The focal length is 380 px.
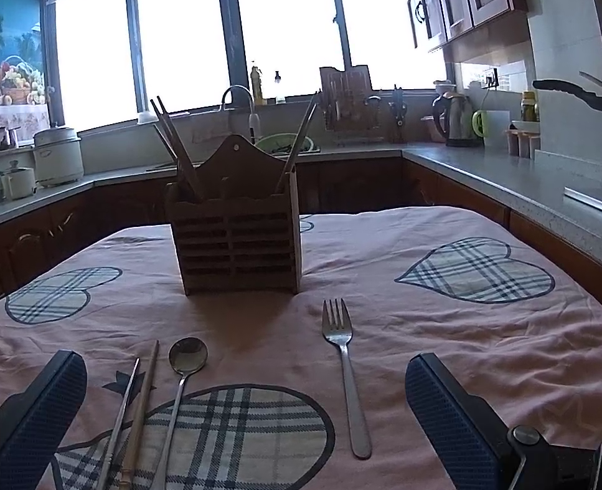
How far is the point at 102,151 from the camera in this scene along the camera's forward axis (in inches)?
78.46

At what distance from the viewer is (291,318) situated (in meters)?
0.362

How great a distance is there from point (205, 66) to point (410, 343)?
6.947 ft

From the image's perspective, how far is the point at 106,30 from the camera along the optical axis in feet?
6.298

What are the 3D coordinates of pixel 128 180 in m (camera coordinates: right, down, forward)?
(-0.735, -0.280, 1.515)

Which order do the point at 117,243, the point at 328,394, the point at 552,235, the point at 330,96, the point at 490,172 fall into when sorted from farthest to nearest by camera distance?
1. the point at 330,96
2. the point at 490,172
3. the point at 117,243
4. the point at 552,235
5. the point at 328,394

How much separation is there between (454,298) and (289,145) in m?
1.506

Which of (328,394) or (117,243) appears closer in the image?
(328,394)

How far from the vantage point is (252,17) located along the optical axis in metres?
1.900

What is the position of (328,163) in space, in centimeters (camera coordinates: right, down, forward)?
(11.2, -31.9, 148.3)

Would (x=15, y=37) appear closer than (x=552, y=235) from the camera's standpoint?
No

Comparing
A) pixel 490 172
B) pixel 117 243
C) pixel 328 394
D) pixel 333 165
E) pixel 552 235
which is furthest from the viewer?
pixel 333 165

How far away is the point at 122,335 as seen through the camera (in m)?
0.338

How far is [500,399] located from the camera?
21.6 cm

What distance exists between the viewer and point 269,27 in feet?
6.286

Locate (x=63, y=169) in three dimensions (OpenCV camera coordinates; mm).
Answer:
(-1132, -367, 1566)

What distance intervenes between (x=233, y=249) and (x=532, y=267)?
35.5cm

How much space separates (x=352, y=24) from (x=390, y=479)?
220.2cm

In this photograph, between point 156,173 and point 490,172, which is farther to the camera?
point 156,173

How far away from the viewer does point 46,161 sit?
4.955ft

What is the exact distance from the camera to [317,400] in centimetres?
24.8

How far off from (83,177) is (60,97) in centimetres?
80.6

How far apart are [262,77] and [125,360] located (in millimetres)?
1893
